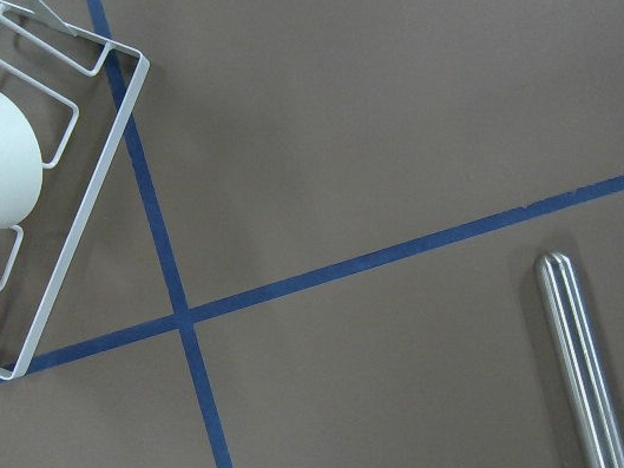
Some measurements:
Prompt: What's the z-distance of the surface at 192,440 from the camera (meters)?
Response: 0.352 m

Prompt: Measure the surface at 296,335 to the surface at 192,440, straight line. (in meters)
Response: 0.094 m

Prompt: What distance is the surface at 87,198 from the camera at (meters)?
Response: 0.367 m

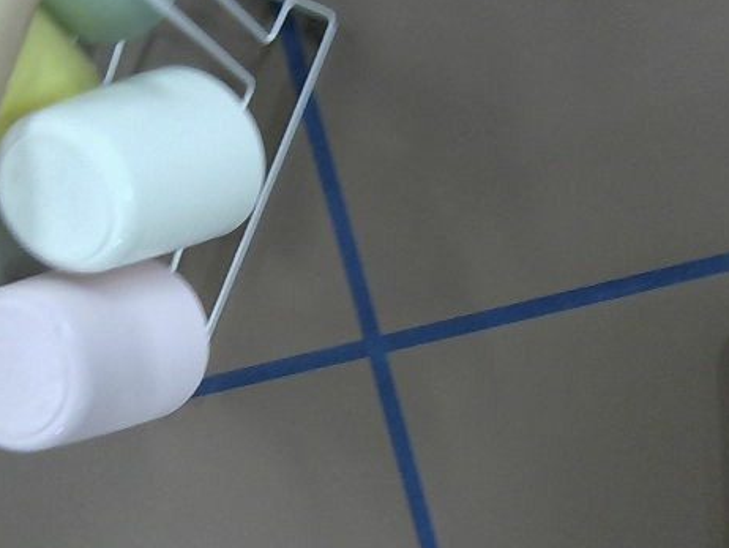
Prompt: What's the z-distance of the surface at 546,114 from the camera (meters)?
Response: 0.384 m

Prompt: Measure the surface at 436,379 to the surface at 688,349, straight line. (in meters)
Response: 0.129 m

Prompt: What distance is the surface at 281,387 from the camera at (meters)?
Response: 0.391 m

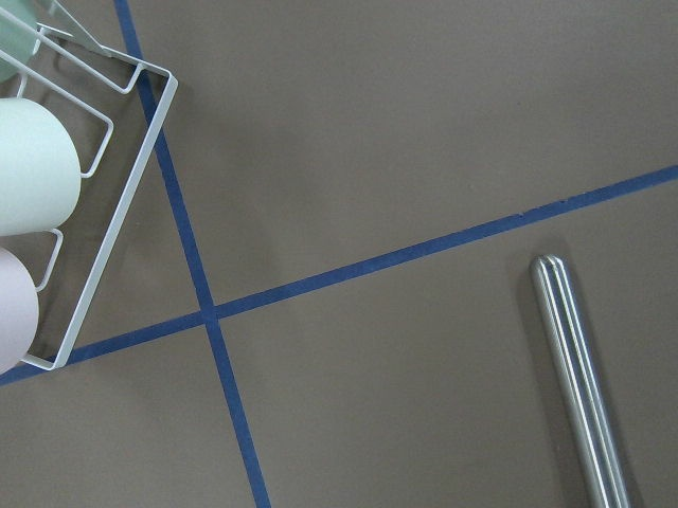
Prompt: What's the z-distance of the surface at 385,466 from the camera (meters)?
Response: 0.342 m

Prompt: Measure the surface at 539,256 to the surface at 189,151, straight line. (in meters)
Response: 0.262 m

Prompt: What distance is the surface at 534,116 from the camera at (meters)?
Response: 0.356 m

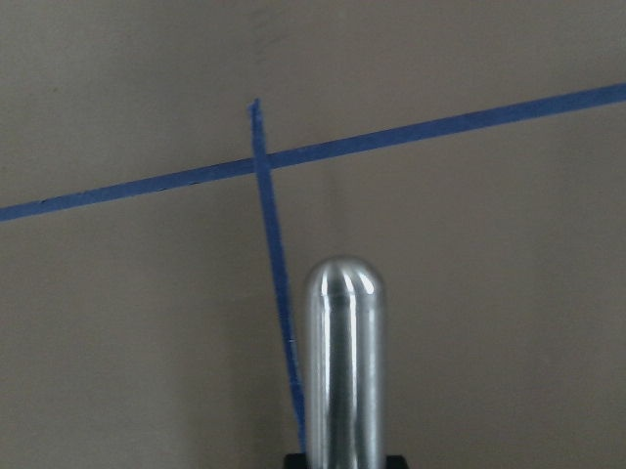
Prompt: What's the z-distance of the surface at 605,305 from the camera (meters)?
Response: 0.259 m

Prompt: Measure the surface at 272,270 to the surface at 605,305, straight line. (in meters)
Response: 0.197 m

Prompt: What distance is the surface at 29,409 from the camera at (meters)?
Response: 0.322 m

